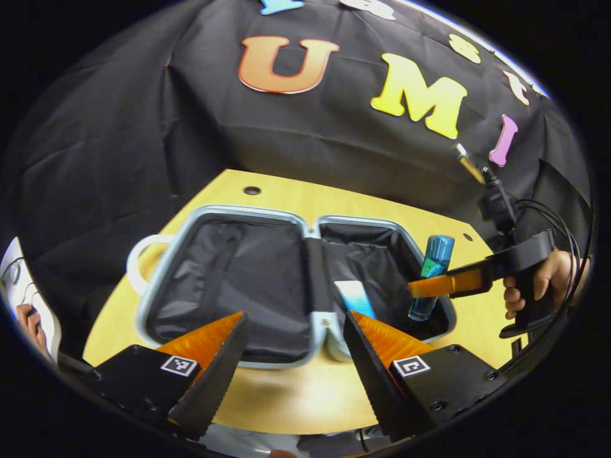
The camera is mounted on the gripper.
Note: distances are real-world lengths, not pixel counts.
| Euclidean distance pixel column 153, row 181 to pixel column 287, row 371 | 703 millimetres |
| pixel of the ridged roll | ridged roll not visible |
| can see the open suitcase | true |
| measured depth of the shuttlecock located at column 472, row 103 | can't see any shuttlecock |
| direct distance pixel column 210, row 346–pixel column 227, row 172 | 626 millimetres |
